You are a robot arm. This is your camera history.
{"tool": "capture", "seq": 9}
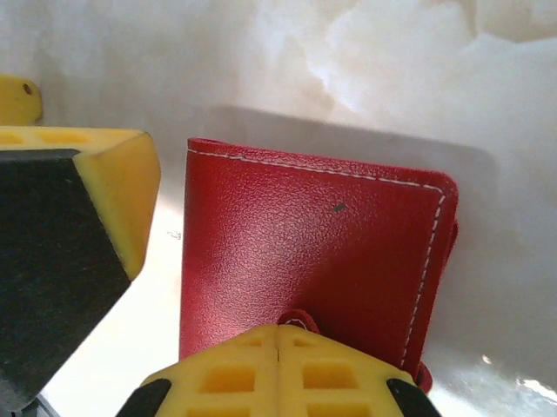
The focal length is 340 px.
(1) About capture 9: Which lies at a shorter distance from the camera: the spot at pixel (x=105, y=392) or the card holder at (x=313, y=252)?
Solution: the card holder at (x=313, y=252)
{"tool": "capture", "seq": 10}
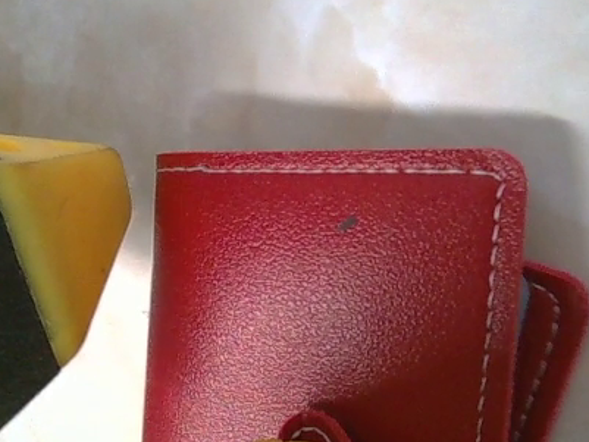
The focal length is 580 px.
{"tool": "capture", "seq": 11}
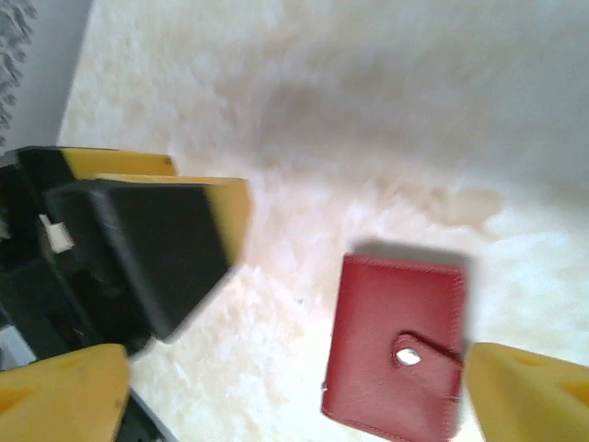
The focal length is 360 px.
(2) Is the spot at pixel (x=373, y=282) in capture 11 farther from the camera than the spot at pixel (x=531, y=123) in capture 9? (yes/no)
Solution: yes
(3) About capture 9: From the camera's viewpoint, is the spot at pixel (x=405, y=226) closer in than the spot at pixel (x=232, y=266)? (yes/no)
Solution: yes
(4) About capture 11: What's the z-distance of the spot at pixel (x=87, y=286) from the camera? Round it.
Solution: 12 centimeters
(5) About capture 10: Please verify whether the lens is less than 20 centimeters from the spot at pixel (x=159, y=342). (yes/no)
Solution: yes
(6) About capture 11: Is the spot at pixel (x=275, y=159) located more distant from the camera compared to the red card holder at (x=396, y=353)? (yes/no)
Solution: yes
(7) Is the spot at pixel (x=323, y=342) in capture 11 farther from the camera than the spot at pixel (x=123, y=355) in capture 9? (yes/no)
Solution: yes
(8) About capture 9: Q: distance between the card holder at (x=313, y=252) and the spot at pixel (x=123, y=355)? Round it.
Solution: 14 centimeters
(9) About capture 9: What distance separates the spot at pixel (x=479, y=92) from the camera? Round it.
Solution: 7 centimeters
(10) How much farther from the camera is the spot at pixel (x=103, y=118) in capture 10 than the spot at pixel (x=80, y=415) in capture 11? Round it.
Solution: 7 centimeters
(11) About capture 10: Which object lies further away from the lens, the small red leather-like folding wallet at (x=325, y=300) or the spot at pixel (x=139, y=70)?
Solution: the spot at pixel (x=139, y=70)
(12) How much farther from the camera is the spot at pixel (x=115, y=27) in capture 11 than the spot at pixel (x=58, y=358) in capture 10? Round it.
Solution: 35 centimeters
